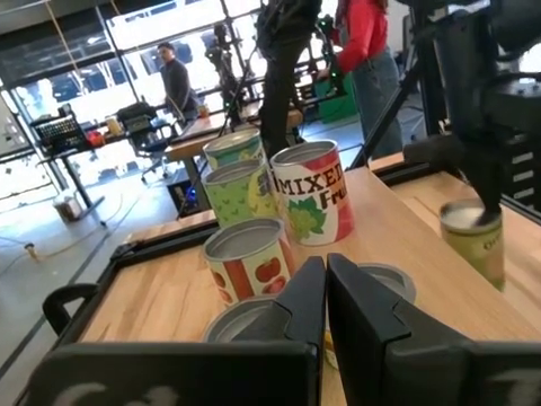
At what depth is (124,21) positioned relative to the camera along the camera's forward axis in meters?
3.991

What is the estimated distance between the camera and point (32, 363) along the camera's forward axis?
194.6cm

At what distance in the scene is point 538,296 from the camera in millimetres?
388

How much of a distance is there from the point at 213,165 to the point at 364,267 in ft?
0.741

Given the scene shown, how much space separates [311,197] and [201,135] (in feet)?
6.205

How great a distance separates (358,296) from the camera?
7.6 centimetres

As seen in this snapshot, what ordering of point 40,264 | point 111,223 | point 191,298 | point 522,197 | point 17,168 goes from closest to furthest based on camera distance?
point 191,298, point 522,197, point 40,264, point 111,223, point 17,168

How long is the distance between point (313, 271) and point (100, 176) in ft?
15.766

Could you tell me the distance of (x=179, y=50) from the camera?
414.3 cm

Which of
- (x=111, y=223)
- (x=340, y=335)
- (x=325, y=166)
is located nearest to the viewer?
(x=340, y=335)

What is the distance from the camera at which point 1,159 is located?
12.382 ft

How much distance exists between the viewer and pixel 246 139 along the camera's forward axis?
0.406 meters

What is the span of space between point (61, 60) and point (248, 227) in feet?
15.160

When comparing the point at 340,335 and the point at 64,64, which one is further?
the point at 64,64

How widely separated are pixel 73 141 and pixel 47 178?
0.691 m

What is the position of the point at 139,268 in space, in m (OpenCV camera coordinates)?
(-0.267, 0.135, 0.756)

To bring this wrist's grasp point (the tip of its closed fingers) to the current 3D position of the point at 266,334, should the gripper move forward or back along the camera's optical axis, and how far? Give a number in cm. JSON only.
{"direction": "back", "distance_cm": 4.7}

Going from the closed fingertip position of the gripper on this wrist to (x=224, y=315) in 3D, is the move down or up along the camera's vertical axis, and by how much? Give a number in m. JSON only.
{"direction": "down", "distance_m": 0.054}

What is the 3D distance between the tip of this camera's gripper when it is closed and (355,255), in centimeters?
21.7

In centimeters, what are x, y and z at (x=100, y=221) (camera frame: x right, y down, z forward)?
(-172.7, 19.1, 380.0)

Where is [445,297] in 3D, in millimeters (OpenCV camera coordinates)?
(118, 63, 238)

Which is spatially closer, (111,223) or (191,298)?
(191,298)

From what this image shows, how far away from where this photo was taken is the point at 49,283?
280.5 centimetres

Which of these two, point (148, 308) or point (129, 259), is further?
point (129, 259)

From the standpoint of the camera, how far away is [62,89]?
4080mm

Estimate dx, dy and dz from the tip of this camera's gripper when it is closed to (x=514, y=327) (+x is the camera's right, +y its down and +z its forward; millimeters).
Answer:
(125, 52, 92)

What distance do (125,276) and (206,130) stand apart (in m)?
1.606
